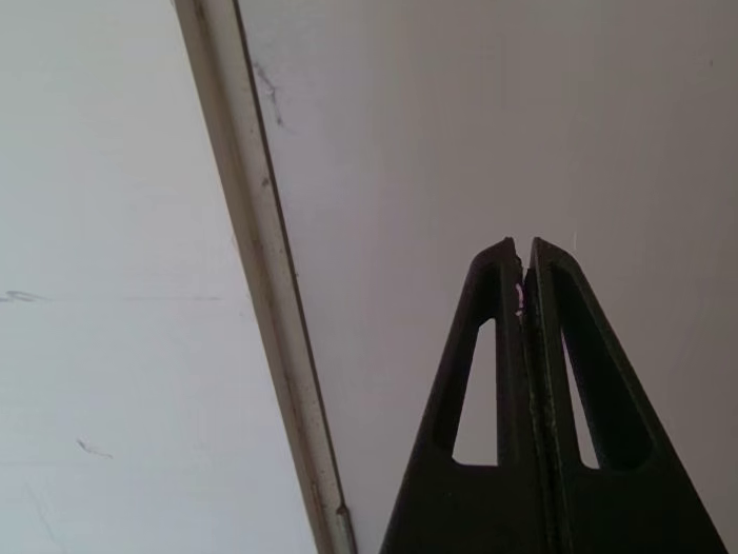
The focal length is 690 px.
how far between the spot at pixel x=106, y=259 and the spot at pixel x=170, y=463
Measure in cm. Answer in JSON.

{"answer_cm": 27.2}

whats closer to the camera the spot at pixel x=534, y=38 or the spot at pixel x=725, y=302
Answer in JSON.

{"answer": "spot at pixel x=534, y=38"}

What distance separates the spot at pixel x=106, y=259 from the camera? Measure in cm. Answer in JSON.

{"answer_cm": 66.4}

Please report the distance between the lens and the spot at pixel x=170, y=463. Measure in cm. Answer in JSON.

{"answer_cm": 81.1}

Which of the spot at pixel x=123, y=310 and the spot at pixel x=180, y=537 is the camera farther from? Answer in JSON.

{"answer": "spot at pixel x=180, y=537"}

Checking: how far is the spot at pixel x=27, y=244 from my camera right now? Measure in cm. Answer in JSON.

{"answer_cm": 67.1}

